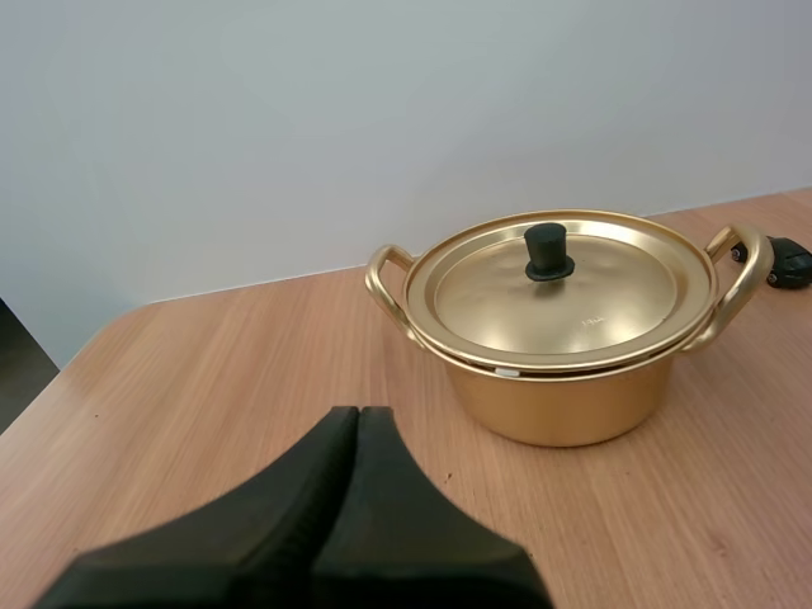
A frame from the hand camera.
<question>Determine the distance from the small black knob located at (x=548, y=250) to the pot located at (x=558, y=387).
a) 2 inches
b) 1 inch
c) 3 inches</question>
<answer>c</answer>
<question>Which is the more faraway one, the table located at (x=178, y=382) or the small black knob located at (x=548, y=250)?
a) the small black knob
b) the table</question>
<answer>b</answer>
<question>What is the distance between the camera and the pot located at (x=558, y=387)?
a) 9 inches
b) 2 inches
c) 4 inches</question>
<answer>a</answer>
